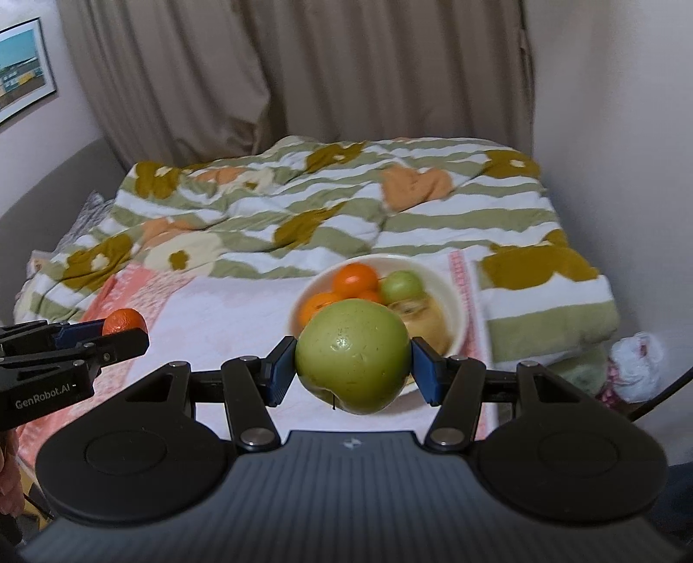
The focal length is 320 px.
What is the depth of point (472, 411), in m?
0.066
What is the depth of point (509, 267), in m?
0.541
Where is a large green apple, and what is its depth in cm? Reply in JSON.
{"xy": [354, 348], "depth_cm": 11.5}
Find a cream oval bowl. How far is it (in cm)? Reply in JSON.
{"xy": [436, 286], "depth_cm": 37.6}
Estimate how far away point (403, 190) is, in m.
0.892
